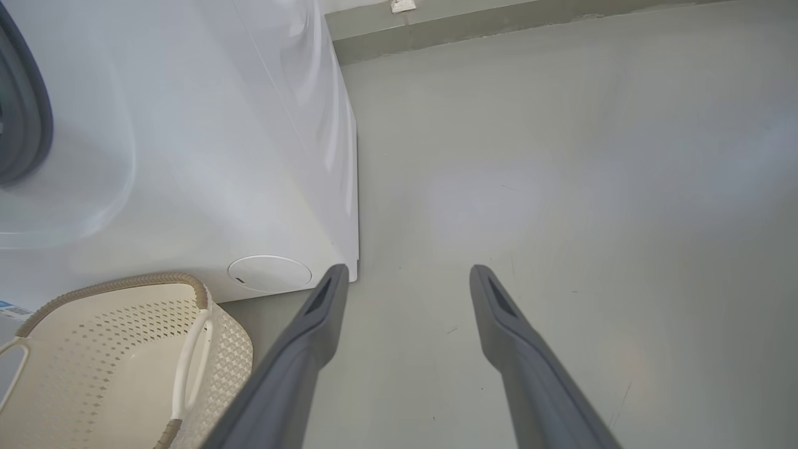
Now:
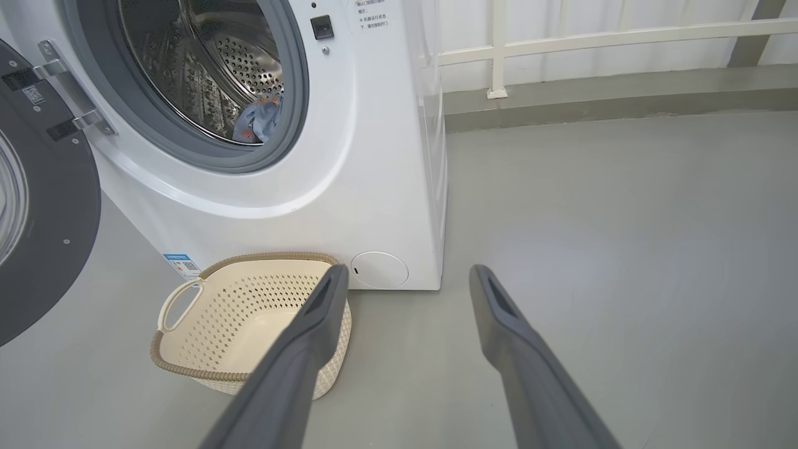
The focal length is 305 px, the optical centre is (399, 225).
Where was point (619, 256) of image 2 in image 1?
[556, 197]
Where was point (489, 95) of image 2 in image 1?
[393, 7]
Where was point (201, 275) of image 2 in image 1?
[20, 333]
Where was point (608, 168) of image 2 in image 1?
[535, 88]
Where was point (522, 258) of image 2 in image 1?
[451, 216]
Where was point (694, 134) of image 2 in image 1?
[621, 36]
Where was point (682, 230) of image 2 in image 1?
[620, 154]
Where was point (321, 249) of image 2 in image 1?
[177, 265]
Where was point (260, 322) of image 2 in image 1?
[139, 359]
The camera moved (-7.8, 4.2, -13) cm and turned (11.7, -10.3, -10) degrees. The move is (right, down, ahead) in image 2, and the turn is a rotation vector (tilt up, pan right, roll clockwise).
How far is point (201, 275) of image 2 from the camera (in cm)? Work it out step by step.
In image 1: (20, 333)
Lens distortion: too large to triangulate
Depth by eye ≈ 52.1 cm
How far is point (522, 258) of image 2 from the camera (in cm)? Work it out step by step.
In image 1: (451, 216)
Lens distortion: small
Without the rotation = (451, 216) rotated by (-11.7, 10.3, 10) degrees = (506, 295)
Shift in y = 295 - 258 = 37 px
Pixels from centre = 295 - 225 = 70 px
Depth = (focal length × move down - pixels from centre × move ahead) / shift = (305 × 4.2 - 70 × (-13)) / 37 = (1281 - (-910)) / 37 = 2191 / 37 = 59.2 cm
